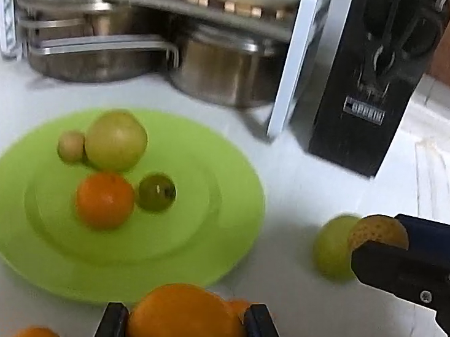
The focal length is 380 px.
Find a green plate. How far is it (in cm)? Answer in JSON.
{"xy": [221, 255], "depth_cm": 25.1}
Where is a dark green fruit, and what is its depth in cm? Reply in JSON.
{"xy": [155, 191], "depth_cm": 27.2}
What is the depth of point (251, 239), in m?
0.261
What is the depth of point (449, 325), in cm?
9.3
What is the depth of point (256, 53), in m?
0.366
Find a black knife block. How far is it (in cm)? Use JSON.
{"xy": [369, 89], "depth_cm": 31.6}
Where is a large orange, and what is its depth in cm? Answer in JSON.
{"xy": [184, 336], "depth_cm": 10.0}
